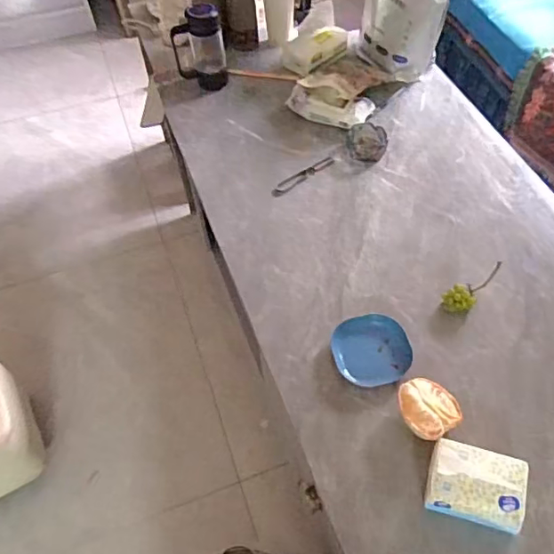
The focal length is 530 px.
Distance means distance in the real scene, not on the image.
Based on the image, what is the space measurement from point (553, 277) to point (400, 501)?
520mm

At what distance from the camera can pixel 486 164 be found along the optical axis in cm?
115.5

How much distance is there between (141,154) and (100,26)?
0.87m

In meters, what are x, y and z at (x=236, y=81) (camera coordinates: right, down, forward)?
(-0.097, -0.477, 1.326)

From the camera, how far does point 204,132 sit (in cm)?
124.9

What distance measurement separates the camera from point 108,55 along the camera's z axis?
227.4 centimetres

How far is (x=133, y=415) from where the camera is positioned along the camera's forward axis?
4.416ft

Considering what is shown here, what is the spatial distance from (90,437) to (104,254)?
0.65 meters

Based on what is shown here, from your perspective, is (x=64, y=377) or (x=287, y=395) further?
(x=64, y=377)

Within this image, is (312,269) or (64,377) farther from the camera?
(64,377)

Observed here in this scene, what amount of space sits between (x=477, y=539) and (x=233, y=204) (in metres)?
0.75

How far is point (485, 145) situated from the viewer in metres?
1.19

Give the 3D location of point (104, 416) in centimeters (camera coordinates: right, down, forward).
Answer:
(-42.5, 34.8, 134.2)

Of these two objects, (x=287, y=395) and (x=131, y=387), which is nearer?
(x=287, y=395)

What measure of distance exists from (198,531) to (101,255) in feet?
3.05

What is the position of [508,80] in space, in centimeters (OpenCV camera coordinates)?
(71.6, -60.5, 161.6)

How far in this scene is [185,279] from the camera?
1.60 m

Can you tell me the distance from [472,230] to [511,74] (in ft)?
2.73

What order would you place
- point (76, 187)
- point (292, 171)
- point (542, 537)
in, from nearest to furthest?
point (542, 537), point (292, 171), point (76, 187)

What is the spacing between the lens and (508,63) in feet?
5.26

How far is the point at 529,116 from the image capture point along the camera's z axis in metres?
1.54

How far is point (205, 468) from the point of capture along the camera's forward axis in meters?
1.27

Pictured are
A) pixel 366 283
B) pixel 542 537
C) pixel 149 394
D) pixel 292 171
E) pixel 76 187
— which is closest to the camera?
pixel 542 537
